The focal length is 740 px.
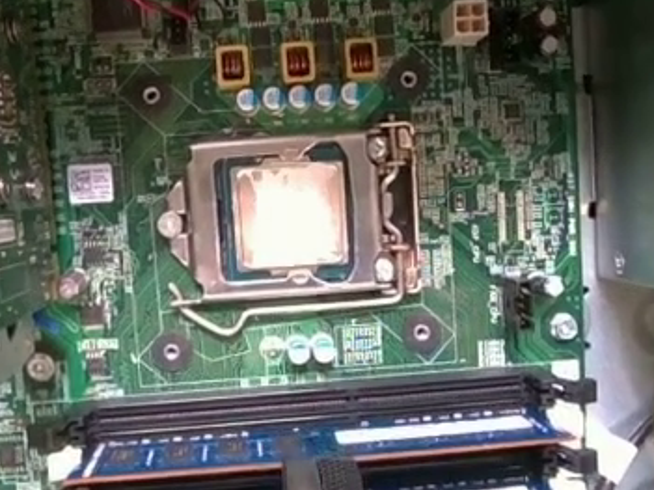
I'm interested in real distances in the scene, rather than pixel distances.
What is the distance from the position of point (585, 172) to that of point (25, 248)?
165 millimetres

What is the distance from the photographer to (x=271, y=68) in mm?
214

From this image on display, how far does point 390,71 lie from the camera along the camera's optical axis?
0.218 meters

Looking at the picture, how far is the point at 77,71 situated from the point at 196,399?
10.2cm

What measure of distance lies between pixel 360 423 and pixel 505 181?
0.275 feet

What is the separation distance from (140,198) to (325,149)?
0.182 feet

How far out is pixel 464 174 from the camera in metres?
0.224

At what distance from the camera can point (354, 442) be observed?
203 mm

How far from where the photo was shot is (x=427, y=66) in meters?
0.220

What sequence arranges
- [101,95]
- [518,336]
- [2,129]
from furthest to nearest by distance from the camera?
[518,336] → [101,95] → [2,129]

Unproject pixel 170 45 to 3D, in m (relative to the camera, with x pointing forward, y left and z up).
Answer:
(0.210, 0.045, 0.057)

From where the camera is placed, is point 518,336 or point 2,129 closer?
point 2,129

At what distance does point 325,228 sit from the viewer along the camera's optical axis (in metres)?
0.214

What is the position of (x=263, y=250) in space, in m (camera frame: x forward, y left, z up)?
(0.212, 0.019, -0.002)

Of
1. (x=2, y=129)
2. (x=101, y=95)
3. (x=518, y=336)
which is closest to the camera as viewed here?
(x=2, y=129)

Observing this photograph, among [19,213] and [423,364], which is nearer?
[19,213]

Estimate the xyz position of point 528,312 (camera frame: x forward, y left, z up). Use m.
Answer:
(0.220, -0.058, -0.020)

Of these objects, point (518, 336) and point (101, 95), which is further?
point (518, 336)

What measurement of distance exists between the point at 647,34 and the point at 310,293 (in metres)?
0.115

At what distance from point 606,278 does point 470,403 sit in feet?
0.191

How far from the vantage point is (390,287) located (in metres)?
0.220

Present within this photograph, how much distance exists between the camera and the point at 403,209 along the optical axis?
0.221 metres

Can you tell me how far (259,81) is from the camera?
214 mm
